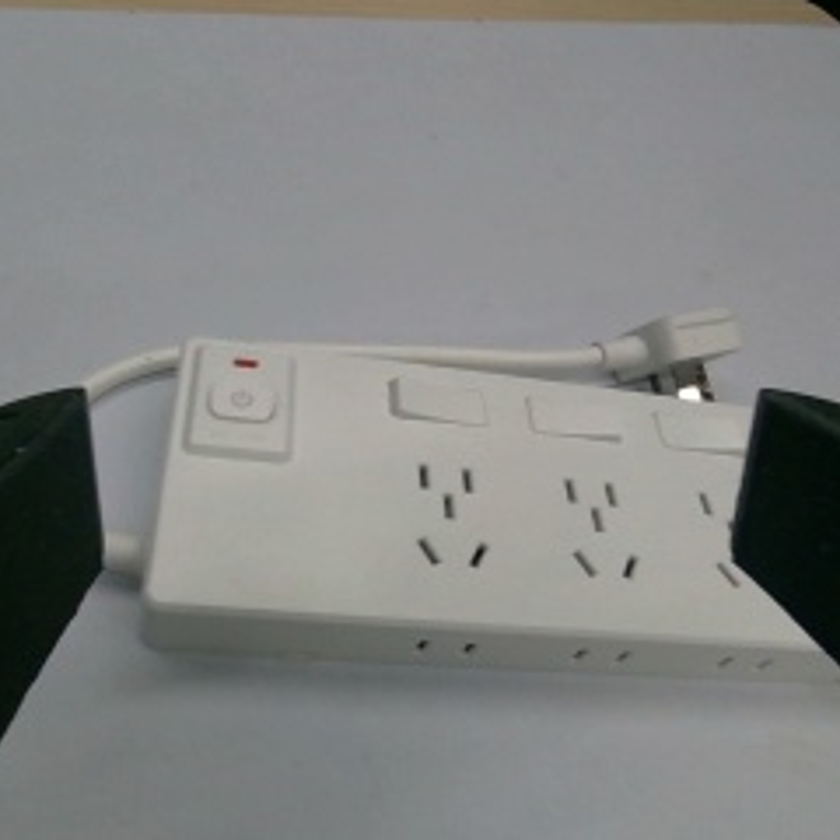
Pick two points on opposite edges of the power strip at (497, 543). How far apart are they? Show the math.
Real size ≈ 8.6 cm
Opposite edges: (491, 664), (507, 381)
Size in pixels = √((507 − 491)² + (664 − 381)²) = 283 px
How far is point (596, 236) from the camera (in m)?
0.344
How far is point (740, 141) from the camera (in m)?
0.428
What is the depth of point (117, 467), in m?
0.224
